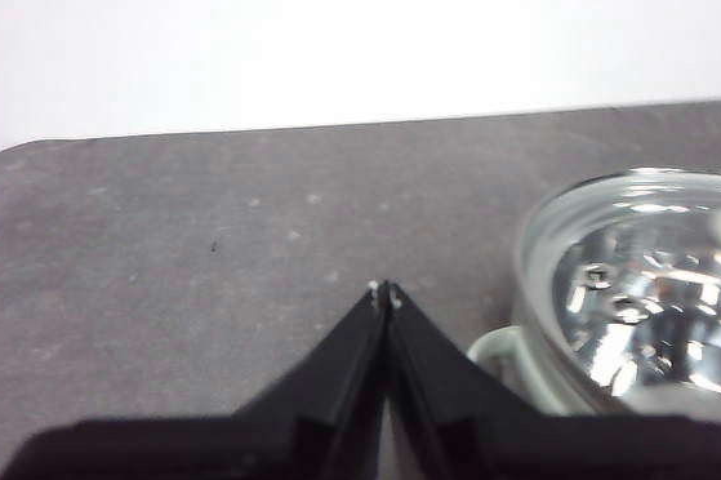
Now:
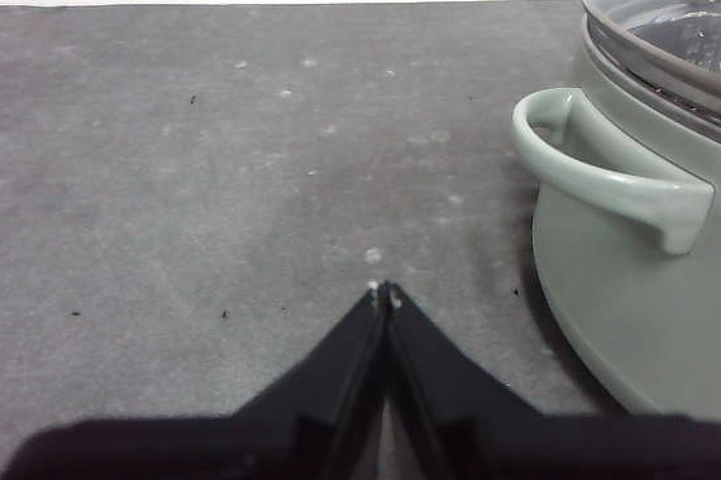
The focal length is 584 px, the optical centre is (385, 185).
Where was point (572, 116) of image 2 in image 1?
[510, 353]
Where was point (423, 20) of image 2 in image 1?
[414, 142]
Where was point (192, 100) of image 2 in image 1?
[213, 247]
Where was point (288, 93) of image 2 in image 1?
[295, 235]
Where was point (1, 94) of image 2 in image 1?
[48, 247]
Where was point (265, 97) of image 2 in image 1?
[275, 241]
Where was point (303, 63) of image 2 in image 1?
[309, 199]
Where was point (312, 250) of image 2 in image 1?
hidden
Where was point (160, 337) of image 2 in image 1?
out of view
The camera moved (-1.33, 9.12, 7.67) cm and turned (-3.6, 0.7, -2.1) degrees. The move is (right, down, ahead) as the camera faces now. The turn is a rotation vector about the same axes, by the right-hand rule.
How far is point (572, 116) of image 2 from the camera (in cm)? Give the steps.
In image 1: (510, 353)
Lens distortion: small
Without the rotation = (510, 353) rotated by (3.6, -0.7, 2.1) degrees = (495, 318)
Shift in y = 318 - 116 = 202 px
Pixels from centre = 318 - 185 = 133 px
Depth = (focal length * move down - pixels from centre * move ahead) / shift = (584 * 9.12 - 133 * 7.67) / 202 = (5326.08 - 1020.11) / 202 = 4305.97 / 202 = 21.3 cm
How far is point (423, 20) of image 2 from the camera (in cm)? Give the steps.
In image 1: (414, 142)
Lens distortion: small
Without the rotation = (414, 142) rotated by (3.6, -0.7, 2.1) degrees = (409, 106)
Shift in y = 106 - 20 = 86 px
Pixels from centre = 106 - 185 = -79 px
Depth = (focal length * move down - pixels from centre * move ahead) / shift = (584 * 9.12 - (-79) * 7.67) / 86 = (5326.08 - (-605.93)) / 86 = 5932.01 / 86 = 69.0 cm
